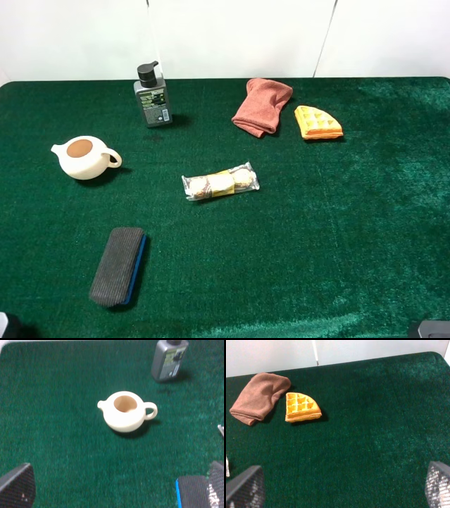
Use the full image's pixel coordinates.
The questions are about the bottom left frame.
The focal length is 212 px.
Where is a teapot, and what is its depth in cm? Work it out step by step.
Location: (124, 412)
Edge pixels: (105, 421), (143, 401)
Size in pixels = sqrt((143 - 105)^2 + (421 - 401)^2) = 43 px
Physical size ≈ 8.3 cm
Depth = focal length * physical size / size in pixels = 212 * 8.3 / 43 = 40.9 cm
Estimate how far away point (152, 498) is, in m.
0.358
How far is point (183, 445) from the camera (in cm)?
41.9
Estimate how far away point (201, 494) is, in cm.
35.7
